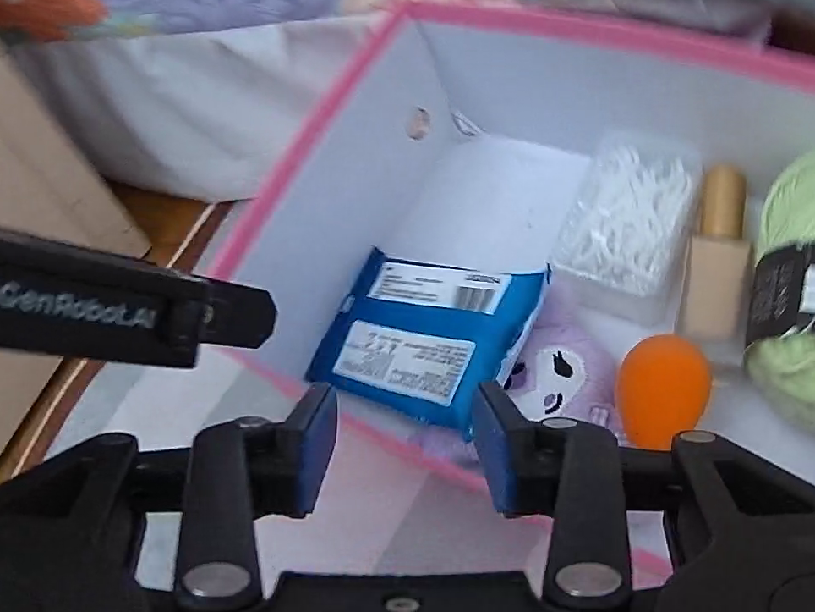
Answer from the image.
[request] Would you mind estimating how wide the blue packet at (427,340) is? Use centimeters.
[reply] 7.2 cm
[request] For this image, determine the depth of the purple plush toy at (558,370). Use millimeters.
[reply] The camera is 263 mm from the purple plush toy at (558,370).
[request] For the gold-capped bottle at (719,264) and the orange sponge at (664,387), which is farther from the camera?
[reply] The gold-capped bottle, by depth.
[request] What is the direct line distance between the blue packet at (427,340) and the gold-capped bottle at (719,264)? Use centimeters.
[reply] That's roughly 14.1 cm.
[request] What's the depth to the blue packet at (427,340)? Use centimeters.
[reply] Roughly 28.8 cm from the viewpoint.
